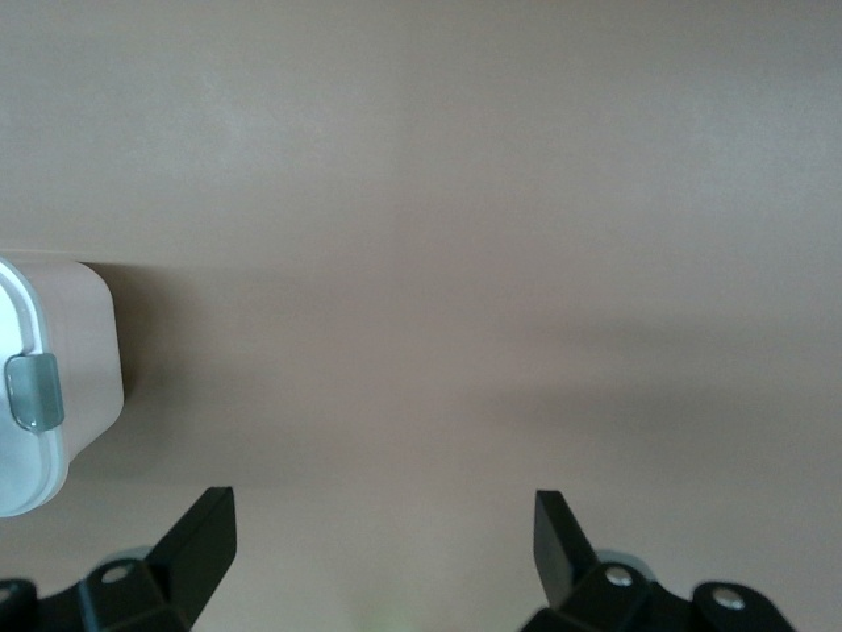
the white lid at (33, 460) less than 12 inches from the end effector fingertips
Return a boolean.
False
